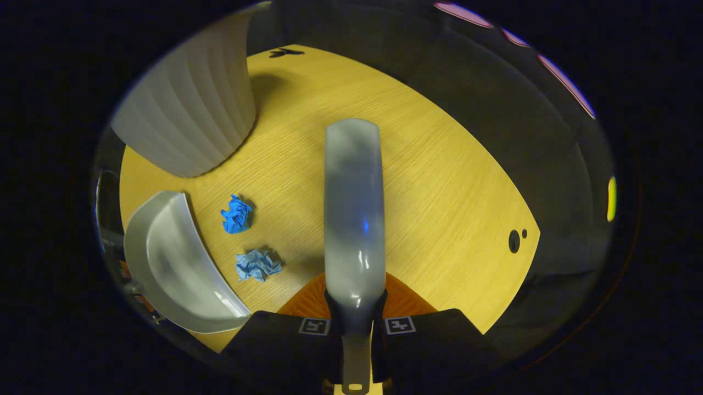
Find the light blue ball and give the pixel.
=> (258, 265)
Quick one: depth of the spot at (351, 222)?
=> 88 mm.
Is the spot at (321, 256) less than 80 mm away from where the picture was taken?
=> No.
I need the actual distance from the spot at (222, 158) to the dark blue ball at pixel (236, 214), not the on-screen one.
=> 88 mm.
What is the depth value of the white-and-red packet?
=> Not in frame.
